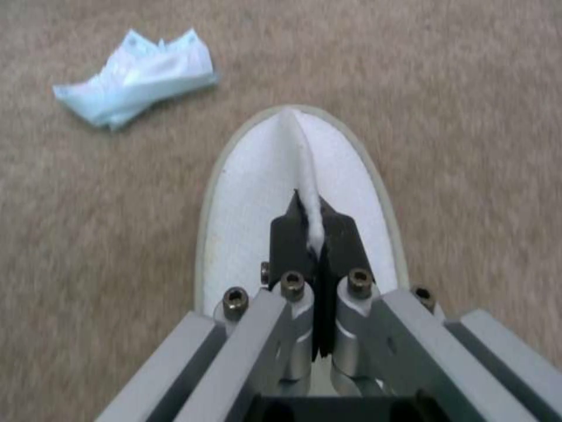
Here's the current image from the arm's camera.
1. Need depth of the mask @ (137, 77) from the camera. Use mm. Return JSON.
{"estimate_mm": 244}
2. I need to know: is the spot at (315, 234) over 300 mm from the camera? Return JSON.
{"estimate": false}
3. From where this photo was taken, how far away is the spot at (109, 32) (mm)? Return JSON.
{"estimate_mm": 321}
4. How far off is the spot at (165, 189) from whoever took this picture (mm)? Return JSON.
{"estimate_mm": 209}
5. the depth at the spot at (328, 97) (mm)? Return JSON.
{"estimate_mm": 249}
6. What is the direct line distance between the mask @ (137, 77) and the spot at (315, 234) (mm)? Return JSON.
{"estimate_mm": 211}
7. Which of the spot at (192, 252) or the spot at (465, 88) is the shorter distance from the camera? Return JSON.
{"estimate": "spot at (192, 252)"}
